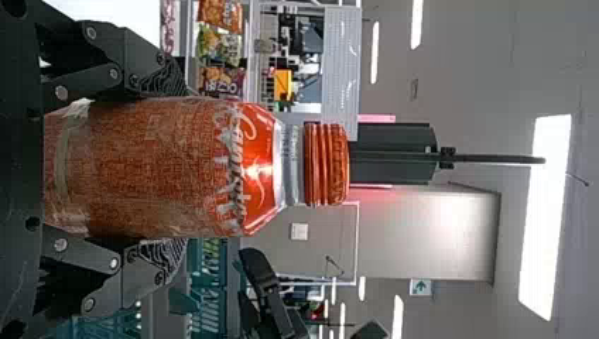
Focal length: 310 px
(1) Roughly how far is point column 379, row 240 from the orange-capped bottle @ column 141, row 165 in the actual scene?
Solution: 2.42 m.
(2) What depth would a depth sensor at the camera report for point column 355, row 236?
Solution: 2.37 m.
(3) which of the orange-capped bottle @ column 141, row 165 and point column 488, row 226 does the camera see from farther away
Solution: Point column 488, row 226.
(4) I'd like the distance from the camera to point column 481, row 117.
Solution: 2.68 m.
